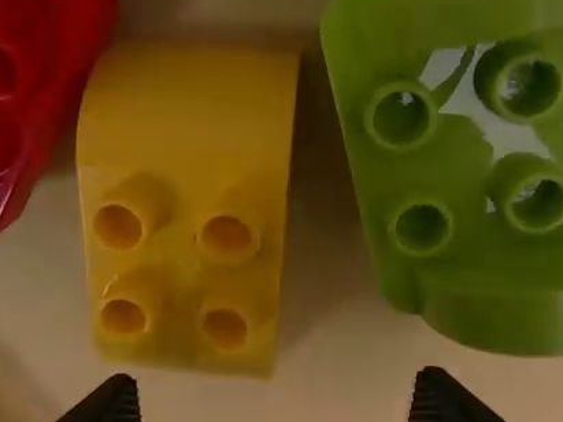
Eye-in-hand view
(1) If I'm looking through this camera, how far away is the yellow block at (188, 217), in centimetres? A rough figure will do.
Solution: 8 centimetres
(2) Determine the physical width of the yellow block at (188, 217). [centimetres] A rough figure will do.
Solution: 3 centimetres
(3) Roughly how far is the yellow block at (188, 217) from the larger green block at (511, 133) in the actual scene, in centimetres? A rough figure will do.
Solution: 5 centimetres
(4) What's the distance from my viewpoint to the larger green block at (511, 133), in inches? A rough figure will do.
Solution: 3 inches
